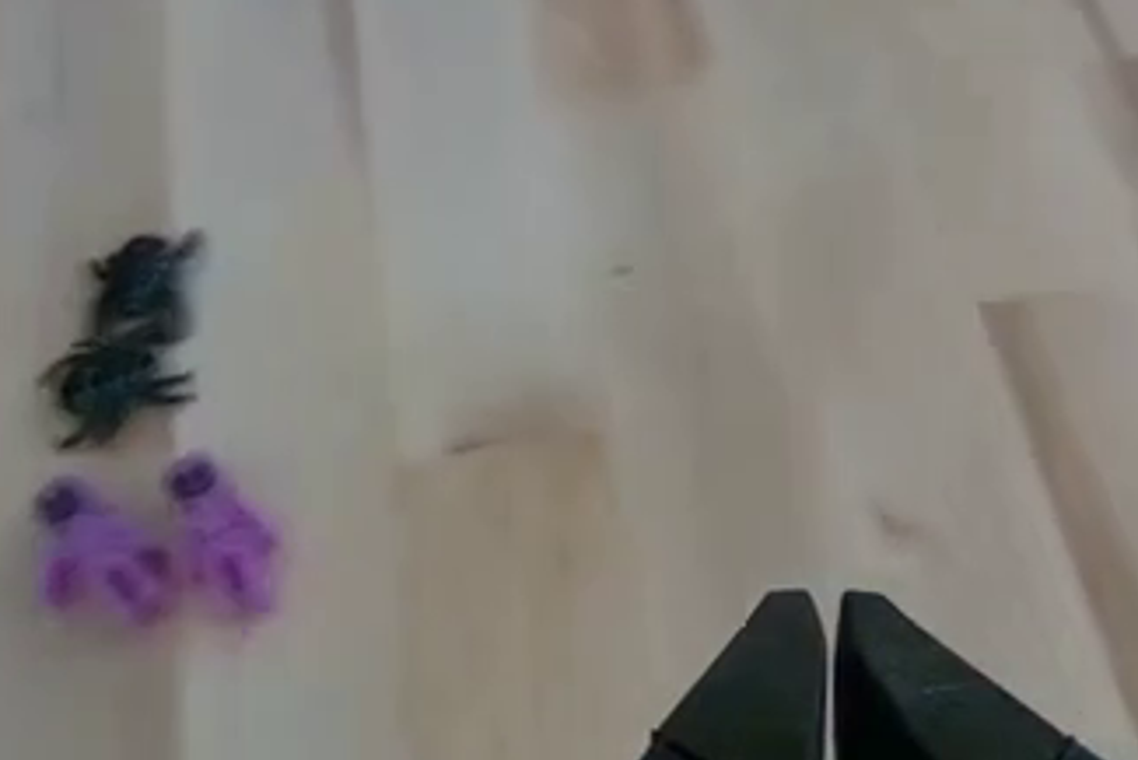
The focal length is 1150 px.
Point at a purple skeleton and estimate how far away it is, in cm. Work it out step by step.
Pixel: (229, 541)
Endpoints: (165, 480), (275, 603)
Size in pixels = sqrt((275 - 165)**2 + (603 - 480)**2) = 165 px
Real size ~ 3.2 cm
Depth = focal length * real size / size in pixels = 1150 * 3.2 / 165 = 22.3 cm
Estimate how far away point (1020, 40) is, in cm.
29.2
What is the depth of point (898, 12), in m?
0.295
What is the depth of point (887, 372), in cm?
25.0
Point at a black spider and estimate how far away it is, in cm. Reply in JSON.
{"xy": [110, 383], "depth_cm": 24.1}
